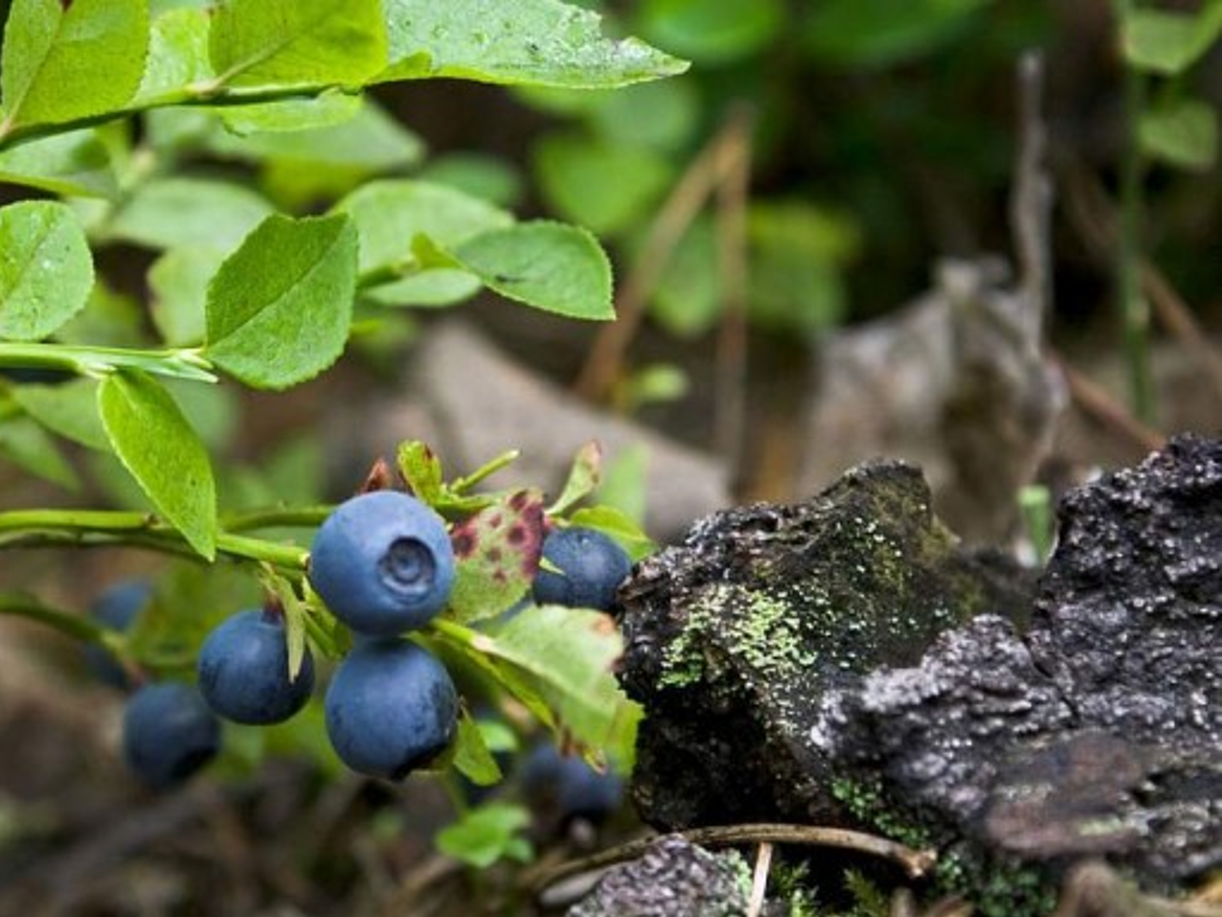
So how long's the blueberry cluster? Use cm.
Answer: I'd put the blueberry cluster at 2.9 centimeters.
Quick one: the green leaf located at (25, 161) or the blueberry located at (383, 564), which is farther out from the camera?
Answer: The green leaf is further.
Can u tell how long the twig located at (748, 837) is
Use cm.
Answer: About 2.4 centimeters.
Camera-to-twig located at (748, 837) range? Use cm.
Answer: About 16.5 centimeters.
